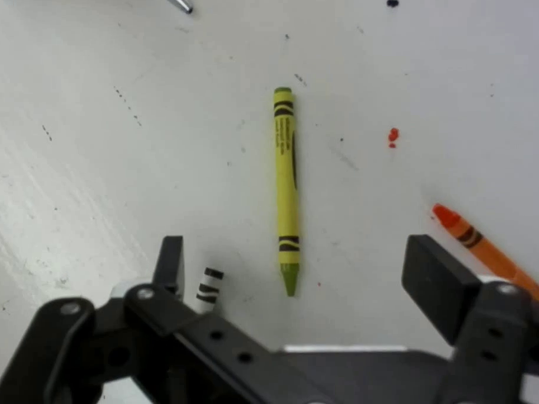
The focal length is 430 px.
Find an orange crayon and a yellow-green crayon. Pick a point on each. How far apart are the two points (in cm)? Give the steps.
Orange crayon: pixel (475, 242), depth ≈ 17.9 cm
Yellow-green crayon: pixel (284, 96), depth ≈ 19.0 cm
Difference in the image plane ≈ 10.0 cm
Depth difference = 19.0 - 17.9 = 1.1 cm
Total distance = √(difference in the image plane² + depth difference²) = √(10.0² + 1.1²) = 10.1 cm
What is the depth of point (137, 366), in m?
0.116
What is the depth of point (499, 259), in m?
0.178
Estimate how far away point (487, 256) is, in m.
0.179
